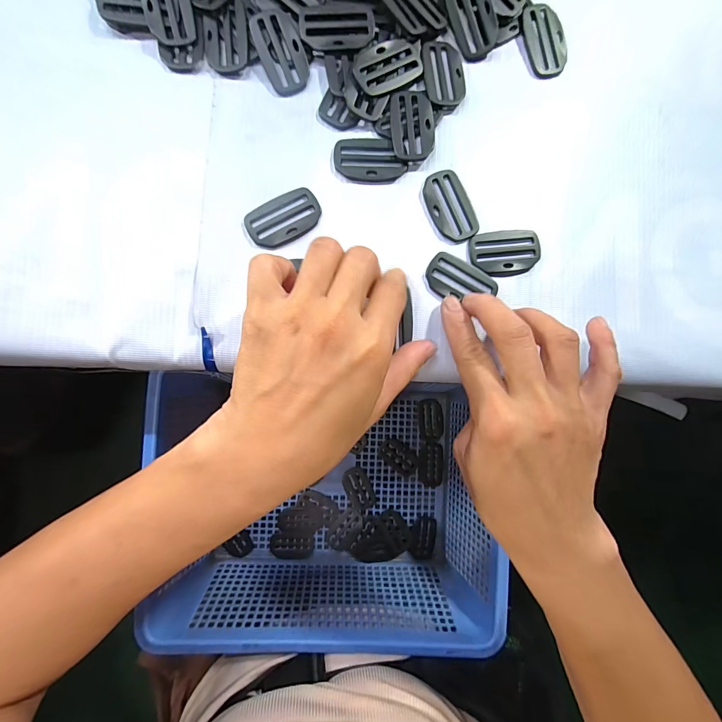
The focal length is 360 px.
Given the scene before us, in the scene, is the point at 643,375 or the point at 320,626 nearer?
the point at 643,375

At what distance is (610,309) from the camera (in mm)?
235

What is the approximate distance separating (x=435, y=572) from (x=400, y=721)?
15.7 cm

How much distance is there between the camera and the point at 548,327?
0.189m

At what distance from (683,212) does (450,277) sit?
170 mm

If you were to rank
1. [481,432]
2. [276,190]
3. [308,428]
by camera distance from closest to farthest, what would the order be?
[308,428] → [481,432] → [276,190]

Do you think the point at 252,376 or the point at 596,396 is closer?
the point at 252,376

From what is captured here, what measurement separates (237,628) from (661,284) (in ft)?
1.368

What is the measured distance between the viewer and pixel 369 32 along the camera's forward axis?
226 mm

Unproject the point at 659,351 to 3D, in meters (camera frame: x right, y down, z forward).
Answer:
(0.198, -0.006, 0.238)

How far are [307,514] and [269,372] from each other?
286 millimetres

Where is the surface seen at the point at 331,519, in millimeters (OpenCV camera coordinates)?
(-33, 173, 393)

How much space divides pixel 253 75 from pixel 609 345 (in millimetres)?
270

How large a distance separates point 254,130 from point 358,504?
1.154ft

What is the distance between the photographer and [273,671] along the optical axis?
0.955 ft

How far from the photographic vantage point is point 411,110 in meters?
0.229

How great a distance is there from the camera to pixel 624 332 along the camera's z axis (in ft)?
0.771

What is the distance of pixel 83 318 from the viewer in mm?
208

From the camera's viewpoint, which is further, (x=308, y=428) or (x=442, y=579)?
(x=442, y=579)

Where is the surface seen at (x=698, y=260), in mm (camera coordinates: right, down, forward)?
(230, -68, 245)

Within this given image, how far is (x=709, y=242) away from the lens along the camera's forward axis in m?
0.246

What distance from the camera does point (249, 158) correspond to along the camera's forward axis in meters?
0.224

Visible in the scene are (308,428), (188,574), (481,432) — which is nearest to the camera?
(308,428)
